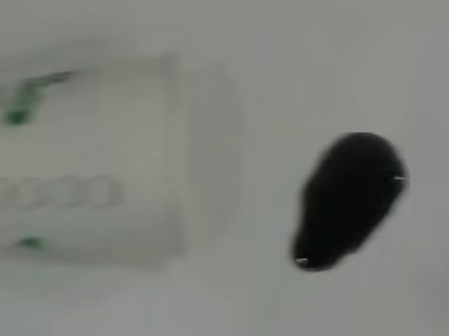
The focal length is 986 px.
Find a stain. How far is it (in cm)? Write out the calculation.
Position in the image: (346, 202)
Endpoints: (304, 271), (383, 139)
Size in the image = sqrt((383 - 304)^2 + (271 - 139)^2) = 154 px
True size: about 7.5 cm
Depth = focal length * true size / size in the image = 986 * 7.5 / 154 = 48.0 cm
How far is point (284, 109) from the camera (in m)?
0.468
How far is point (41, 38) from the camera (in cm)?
46.9
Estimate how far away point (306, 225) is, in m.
0.456
